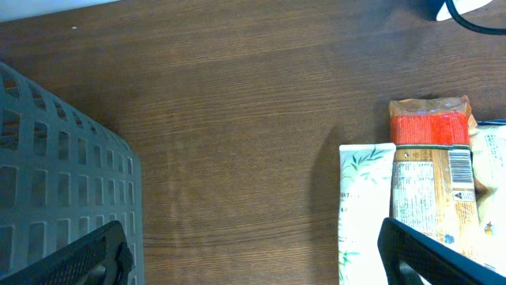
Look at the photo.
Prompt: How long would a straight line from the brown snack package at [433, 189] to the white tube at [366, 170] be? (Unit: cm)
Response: 8.1

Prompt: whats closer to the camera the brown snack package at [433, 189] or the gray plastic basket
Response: gray plastic basket

